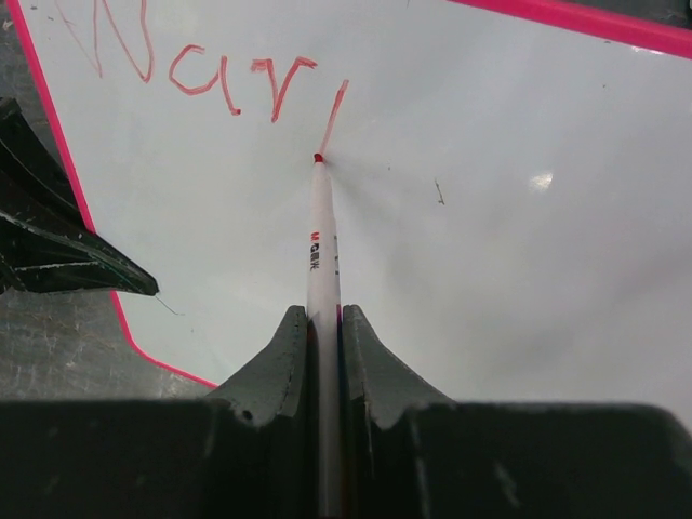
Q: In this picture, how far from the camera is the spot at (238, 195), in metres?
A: 0.21m
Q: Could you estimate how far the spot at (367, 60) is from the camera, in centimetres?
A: 15cm
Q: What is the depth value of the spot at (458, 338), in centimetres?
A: 23cm
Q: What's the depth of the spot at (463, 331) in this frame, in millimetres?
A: 226mm
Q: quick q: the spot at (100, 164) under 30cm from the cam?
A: Yes
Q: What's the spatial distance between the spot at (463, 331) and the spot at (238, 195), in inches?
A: 5in
